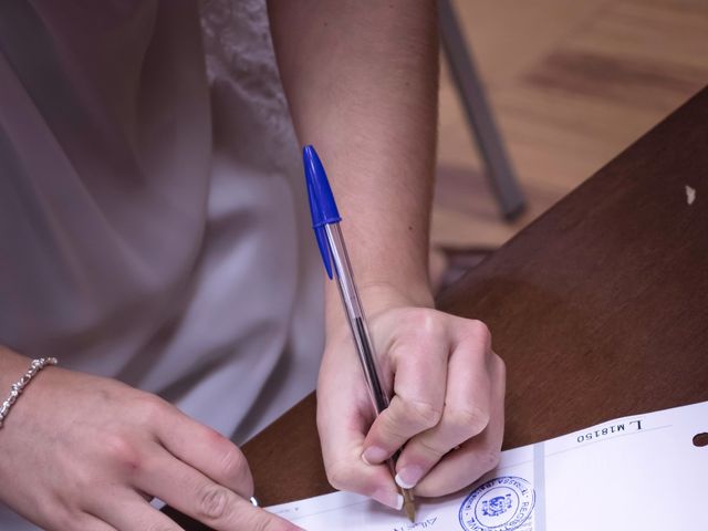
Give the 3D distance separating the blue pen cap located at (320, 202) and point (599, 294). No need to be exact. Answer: About 5 inches
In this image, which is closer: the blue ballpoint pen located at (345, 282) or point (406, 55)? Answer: The blue ballpoint pen located at (345, 282)
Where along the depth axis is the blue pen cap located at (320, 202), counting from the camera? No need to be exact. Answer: About 23 inches
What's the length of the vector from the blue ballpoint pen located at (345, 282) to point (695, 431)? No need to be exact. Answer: About 5 inches
